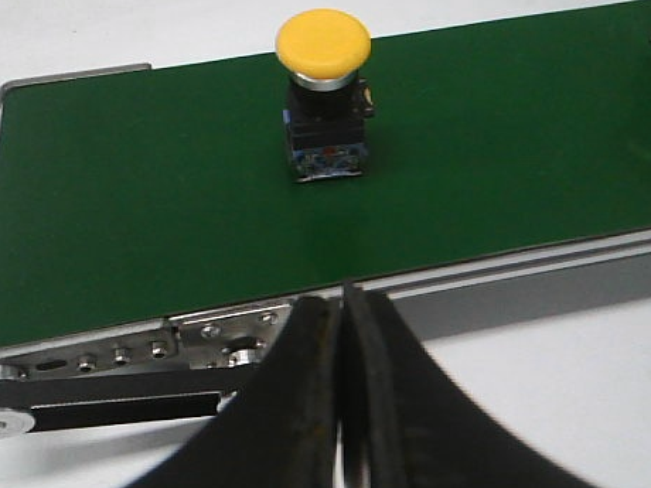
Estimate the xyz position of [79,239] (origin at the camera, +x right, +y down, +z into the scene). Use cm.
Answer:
(-10.7, -0.2, 30.8)

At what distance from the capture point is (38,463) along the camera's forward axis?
1.071 ft

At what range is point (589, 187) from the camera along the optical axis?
31.9 cm

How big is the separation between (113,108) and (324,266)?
143mm

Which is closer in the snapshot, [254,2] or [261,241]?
[261,241]

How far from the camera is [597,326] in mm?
359

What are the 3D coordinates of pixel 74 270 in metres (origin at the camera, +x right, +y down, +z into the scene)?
(-0.106, 0.011, 0.300)

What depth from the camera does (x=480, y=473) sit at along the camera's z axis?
0.069m

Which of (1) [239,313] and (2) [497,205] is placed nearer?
(1) [239,313]

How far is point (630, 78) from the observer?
35.8 centimetres

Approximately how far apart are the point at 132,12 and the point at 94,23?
0.028 m

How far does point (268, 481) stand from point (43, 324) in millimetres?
244

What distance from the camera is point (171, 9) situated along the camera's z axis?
499 mm

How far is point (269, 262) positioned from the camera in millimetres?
300

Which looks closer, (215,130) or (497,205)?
(497,205)

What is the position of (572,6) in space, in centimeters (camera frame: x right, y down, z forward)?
(18.2, -17.4, 49.6)

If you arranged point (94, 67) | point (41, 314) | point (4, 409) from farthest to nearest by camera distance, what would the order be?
point (94, 67) > point (41, 314) > point (4, 409)

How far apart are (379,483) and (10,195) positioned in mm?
294

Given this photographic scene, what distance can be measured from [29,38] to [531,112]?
1.144 feet

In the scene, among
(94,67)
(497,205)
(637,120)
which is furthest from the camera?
(94,67)

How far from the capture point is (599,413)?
334 mm

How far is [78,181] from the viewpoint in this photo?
1.070 feet

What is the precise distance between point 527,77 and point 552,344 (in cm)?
13.8
